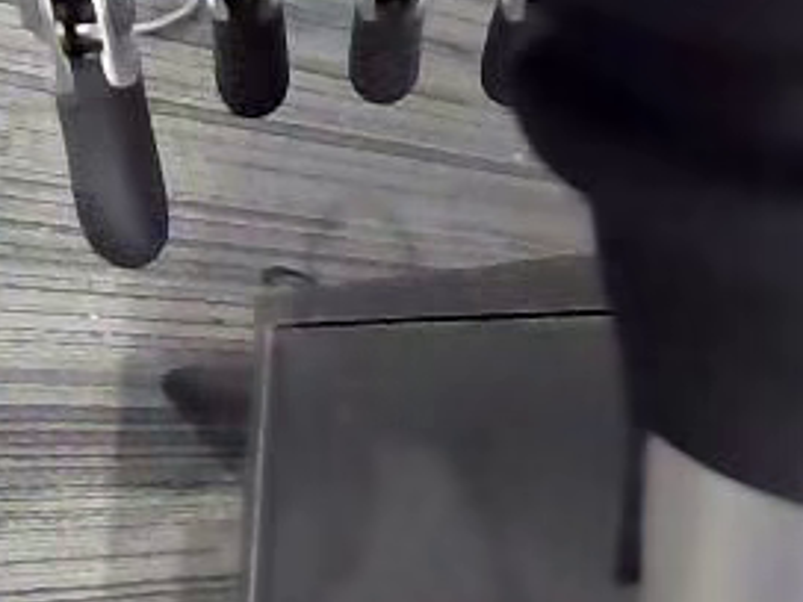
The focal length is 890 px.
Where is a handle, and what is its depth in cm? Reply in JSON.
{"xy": [119, 193], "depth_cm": 14.5}
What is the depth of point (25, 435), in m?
0.58
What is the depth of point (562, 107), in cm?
7.1
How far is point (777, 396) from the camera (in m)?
0.07
